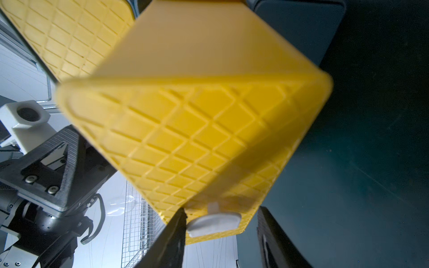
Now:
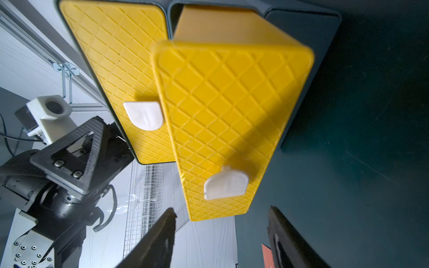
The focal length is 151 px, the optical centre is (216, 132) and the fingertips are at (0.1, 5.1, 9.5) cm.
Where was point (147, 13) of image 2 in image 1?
[109, 5]
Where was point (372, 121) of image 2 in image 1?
[382, 130]
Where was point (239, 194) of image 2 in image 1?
[230, 229]
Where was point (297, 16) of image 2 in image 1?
[294, 7]
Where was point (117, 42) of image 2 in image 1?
[78, 43]
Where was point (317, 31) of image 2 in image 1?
[317, 24]
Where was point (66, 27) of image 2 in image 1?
[10, 25]
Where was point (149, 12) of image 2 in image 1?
[111, 4]
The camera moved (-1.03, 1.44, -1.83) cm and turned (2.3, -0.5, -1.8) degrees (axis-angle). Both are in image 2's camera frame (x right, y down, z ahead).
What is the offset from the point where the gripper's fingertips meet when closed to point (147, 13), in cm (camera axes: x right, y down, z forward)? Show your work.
Match in image 1: (109, 5)
Lens distortion: small
Corrected for the turn = (109, 5) rotated by (-2.3, 0.5, 1.8) degrees = (118, 13)
Shift in x = 118 - 147 = -29 px
Pixels from centre = 118 - 216 = -98 px
Depth = (focal length · move right - pixels from centre · move ahead) / shift = (151 · (-1.03) - (-98) · (-1.83)) / (-29) = (-155.53 - 179.34) / (-29) = -334.87 / (-29) = 11.5 cm
Right of the camera ≈ -5.3 cm
Down from the camera ≈ -8.5 cm
From the fingertips = (right, down, depth) - fingertips = (-5.3, -8.5, 11.5) - (0.1, 5.1, 9.5) = (-5.4, -13.6, 2.0) cm
Would closing now pinch that exact spot? no
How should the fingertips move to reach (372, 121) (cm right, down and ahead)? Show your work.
Match in image 1: (382, 130)
Lens distortion: small
Corrected for the turn = (382, 130) rotated by (-2.3, 0.5, 1.8) degrees = (385, 141)
Shift in y = 141 - 121 = 20 px
Pixels from centre = 141 - 132 = 9 px
Depth = (focal length · move down - pixels from centre · move ahead) / shift = (151 · 1.44 - 9 · (-1.83)) / 20 = (217.44 - (-16.47)) / 20 = 233.91 / 20 = 11.7 cm
Right of the camera = (x - centre x) · depth / focal length = (372 - 216) · 11.7 / 151 = 12.1 cm
Down from the camera = (y - centre y) · depth / focal length = (121 - 132) · 11.7 / 151 = -0.9 cm
From the fingertips = (right, down, depth) - fingertips = (12.1, -0.9, 11.7) - (0.1, 5.1, 9.5) = (12.0, -6.0, 2.2) cm
Would closing now pinch that exact spot? no
